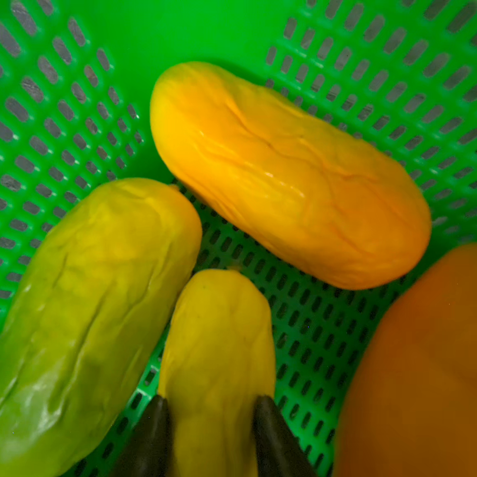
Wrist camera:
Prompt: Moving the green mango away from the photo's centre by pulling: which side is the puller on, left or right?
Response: left

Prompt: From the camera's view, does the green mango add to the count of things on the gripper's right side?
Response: no

